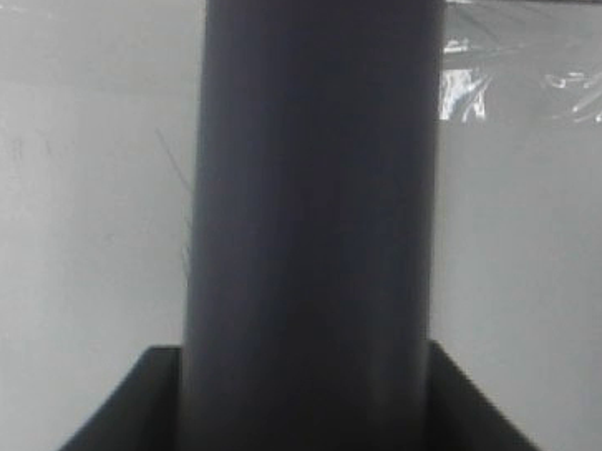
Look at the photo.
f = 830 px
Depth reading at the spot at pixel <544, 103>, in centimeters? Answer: About 20.4 cm
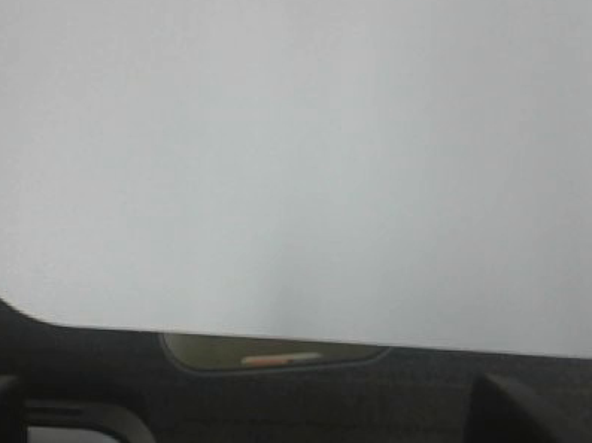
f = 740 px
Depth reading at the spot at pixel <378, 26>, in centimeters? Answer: About 29.9 cm
